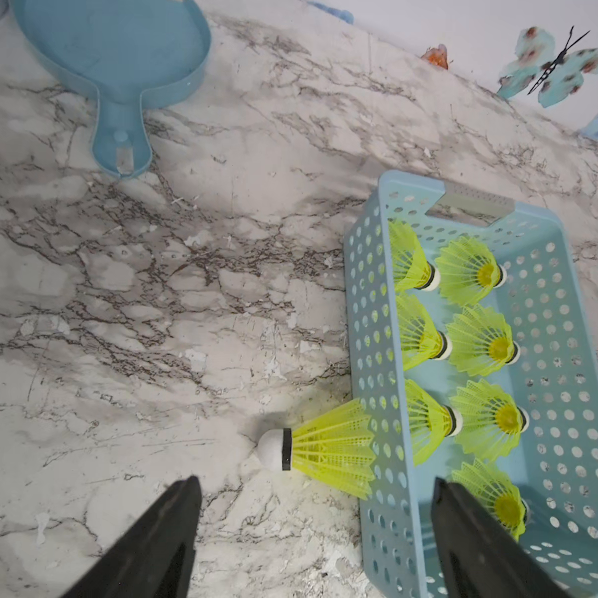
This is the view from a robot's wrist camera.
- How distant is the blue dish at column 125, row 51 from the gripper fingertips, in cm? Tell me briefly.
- 35.2 cm away.
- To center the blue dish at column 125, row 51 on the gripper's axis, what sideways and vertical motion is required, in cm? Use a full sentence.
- Move the gripper 15.9 cm to the left and 13.9 cm up.
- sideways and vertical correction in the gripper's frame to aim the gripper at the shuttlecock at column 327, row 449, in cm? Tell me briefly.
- Move 1.0 cm to the right and 10.3 cm down.
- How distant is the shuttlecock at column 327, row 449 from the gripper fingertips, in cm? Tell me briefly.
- 14.7 cm away.
